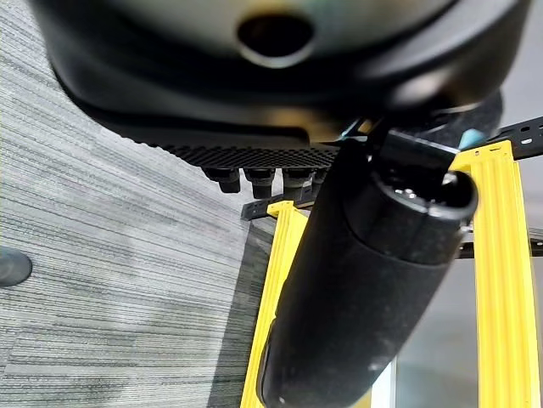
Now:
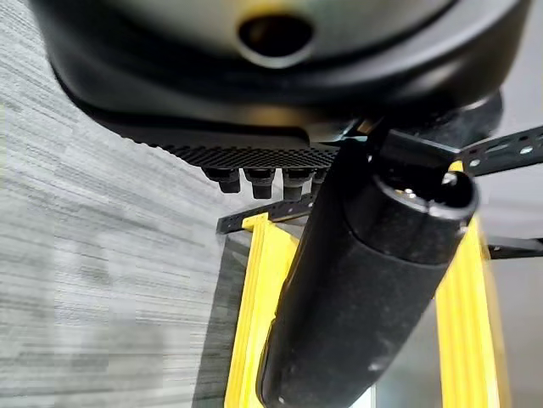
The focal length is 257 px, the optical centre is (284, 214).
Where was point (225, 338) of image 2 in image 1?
[246, 324]
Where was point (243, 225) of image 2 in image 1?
[268, 211]
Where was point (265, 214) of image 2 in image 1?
[291, 200]
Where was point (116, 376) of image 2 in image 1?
[142, 351]
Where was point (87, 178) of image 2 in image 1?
[120, 158]
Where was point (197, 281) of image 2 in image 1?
[220, 266]
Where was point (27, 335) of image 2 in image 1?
[60, 306]
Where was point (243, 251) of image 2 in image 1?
[266, 238]
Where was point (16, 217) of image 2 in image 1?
[54, 192]
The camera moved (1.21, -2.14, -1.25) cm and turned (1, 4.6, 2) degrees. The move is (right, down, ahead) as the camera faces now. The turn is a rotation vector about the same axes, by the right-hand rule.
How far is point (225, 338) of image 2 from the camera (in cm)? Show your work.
Same point in image 1: (246, 324)
Lens distortion: small
With the camera's turn undone = (246, 324) rotated by (-1, -4.6, -2) degrees = (228, 333)
Parallax in y = 333 - 338 = -5 px, too small to triangulate
Depth ≈ 73.3 cm
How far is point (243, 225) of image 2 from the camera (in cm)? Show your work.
Same point in image 1: (268, 211)
Lens distortion: small
With the camera's turn undone = (268, 211) rotated by (-1, -4.6, -2) degrees = (247, 216)
Parallax in y = 216 - 225 = -9 px, too small to triangulate
Depth ≈ 69.1 cm
